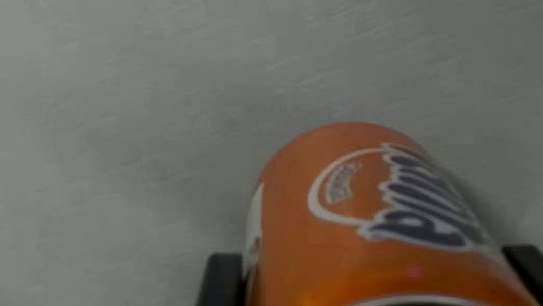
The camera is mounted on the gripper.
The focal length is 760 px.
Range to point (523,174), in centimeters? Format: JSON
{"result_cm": 24}
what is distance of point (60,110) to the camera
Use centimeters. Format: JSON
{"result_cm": 24}
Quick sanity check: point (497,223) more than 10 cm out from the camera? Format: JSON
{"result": true}
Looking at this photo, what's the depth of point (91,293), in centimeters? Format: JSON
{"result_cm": 26}
